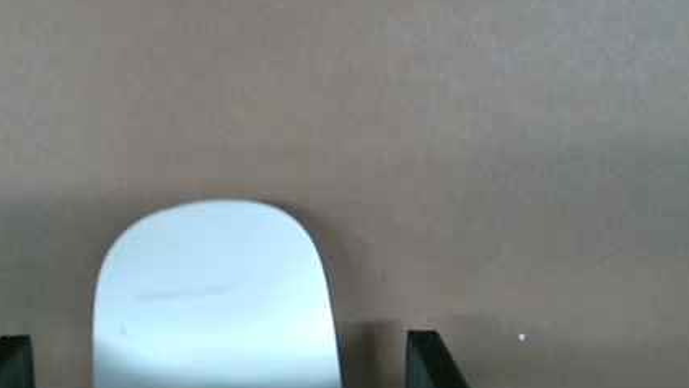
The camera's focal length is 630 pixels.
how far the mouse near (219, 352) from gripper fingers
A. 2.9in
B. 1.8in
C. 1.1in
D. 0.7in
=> D
